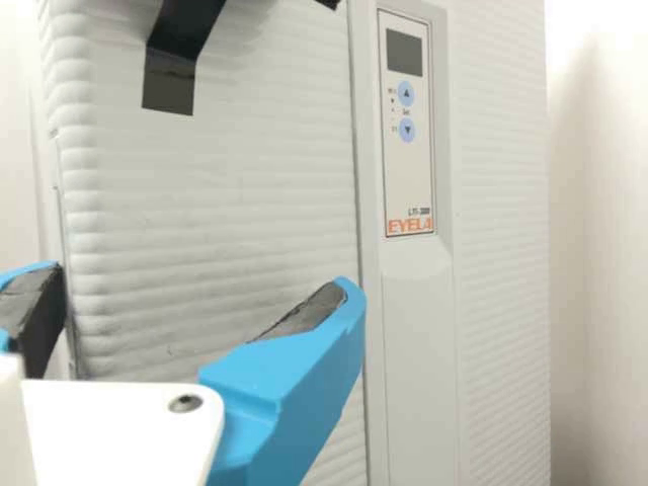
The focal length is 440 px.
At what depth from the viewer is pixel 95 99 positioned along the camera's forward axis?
110mm

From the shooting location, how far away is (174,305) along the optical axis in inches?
4.76

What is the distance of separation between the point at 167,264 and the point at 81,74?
0.168 feet

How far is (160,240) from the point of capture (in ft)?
0.391

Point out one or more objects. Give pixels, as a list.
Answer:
- black strip (169, 82)

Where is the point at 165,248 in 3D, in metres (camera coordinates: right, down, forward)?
(-0.044, 0.002, 0.120)

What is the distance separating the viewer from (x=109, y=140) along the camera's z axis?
11.2cm

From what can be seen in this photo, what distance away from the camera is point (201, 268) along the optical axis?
12.5cm

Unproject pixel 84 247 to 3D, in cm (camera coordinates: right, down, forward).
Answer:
(-6.0, 0.1, 11.0)

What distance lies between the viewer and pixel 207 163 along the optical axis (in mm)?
126

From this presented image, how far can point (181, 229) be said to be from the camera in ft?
0.402

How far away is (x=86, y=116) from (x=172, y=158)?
0.022 m

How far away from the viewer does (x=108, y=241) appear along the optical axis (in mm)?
111
